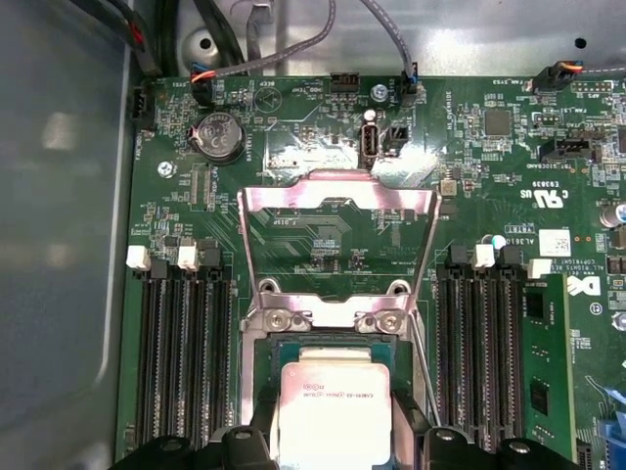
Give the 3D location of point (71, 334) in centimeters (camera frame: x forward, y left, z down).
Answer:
(13.8, 8.7, 3.4)

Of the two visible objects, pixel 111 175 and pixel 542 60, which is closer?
pixel 111 175

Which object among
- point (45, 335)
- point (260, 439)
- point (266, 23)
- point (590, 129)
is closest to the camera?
point (260, 439)

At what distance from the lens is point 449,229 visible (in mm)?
166

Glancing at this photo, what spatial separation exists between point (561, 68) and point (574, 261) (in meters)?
0.079

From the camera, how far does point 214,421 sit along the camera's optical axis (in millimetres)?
159

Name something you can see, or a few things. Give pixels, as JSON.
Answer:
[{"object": "cpu cover", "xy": [336, 195]}]

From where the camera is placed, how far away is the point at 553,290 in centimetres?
13.6

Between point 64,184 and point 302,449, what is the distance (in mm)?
128

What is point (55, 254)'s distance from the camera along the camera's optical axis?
12.9cm

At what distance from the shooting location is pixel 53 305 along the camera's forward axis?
0.128 metres

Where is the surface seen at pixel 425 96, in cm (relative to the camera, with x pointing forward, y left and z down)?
(17.3, -5.1, -6.4)

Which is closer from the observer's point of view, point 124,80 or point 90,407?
point 90,407

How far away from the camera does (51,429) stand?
0.419 feet

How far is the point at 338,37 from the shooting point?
7.54 inches

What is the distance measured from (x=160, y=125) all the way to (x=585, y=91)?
192mm

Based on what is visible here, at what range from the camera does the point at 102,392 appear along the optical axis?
0.155 metres

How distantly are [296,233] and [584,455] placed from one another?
0.141m
